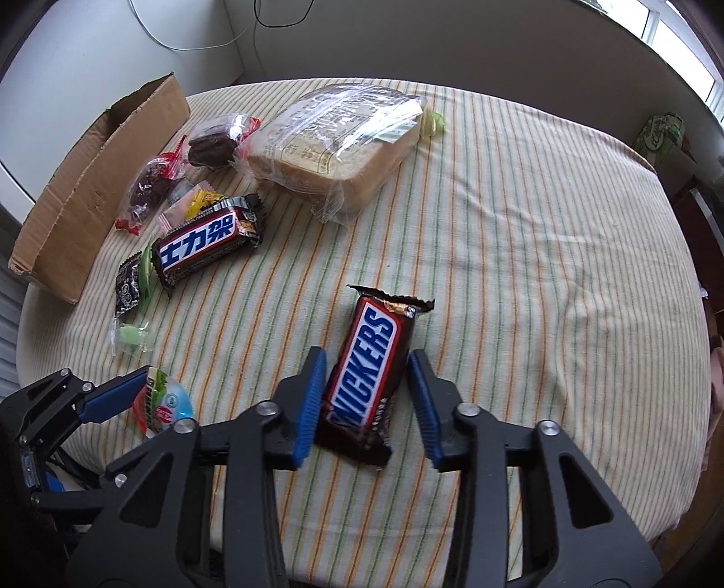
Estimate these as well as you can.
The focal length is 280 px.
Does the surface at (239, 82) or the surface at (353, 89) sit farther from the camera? the surface at (239, 82)
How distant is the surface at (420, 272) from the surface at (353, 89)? ~0.138 metres
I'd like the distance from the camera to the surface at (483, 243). Roughly 0.150 metres from the viewpoint.
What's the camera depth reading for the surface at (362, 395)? The surface at (362, 395) sits about 0.103 metres away.
